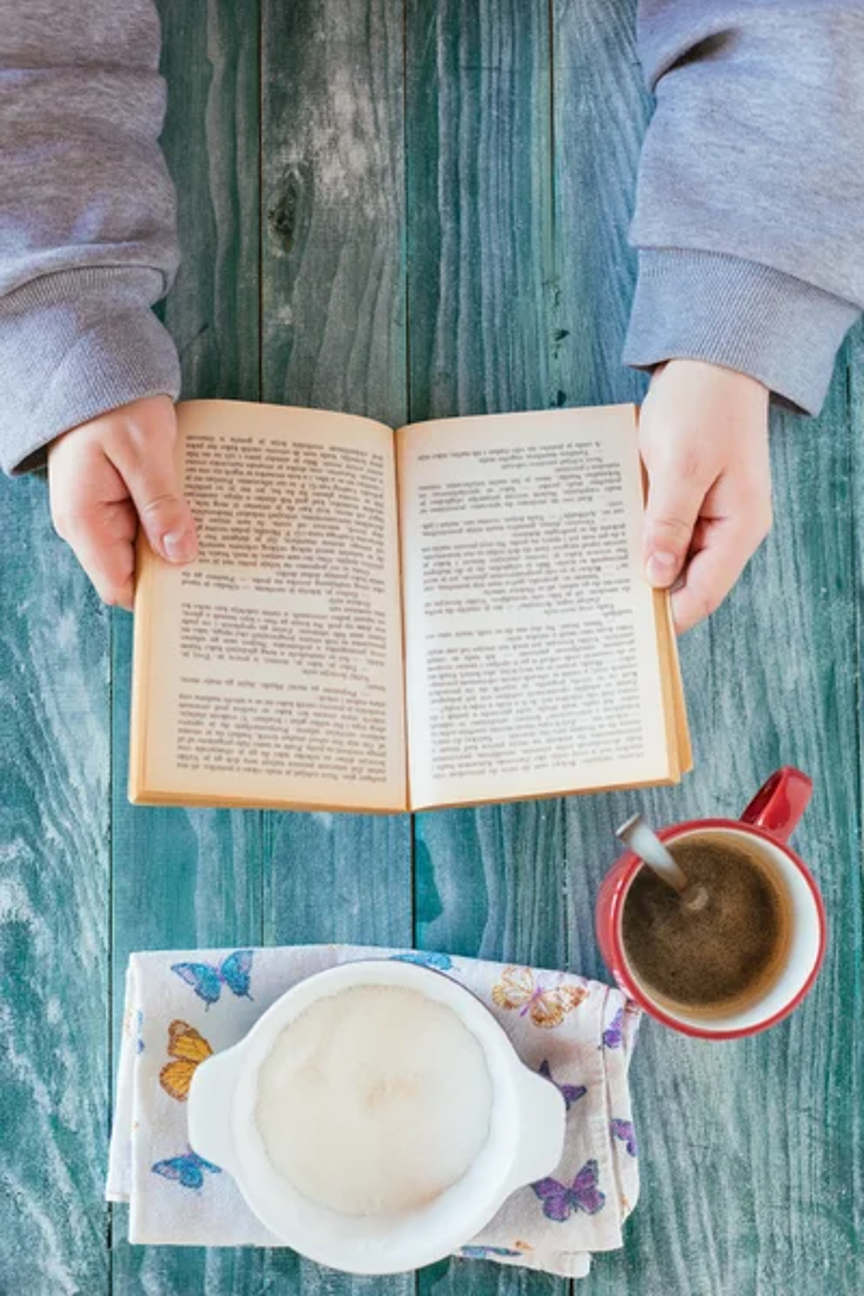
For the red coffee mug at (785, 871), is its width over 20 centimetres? No.
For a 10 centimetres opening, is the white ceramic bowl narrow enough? No.
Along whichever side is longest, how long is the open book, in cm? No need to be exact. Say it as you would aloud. Twenty-two centimetres.
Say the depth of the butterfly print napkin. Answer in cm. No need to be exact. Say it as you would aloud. Ninety-six centimetres.
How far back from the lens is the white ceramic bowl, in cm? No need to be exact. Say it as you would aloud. Ninety-two centimetres.
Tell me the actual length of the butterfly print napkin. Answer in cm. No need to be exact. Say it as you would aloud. Twenty-two centimetres.
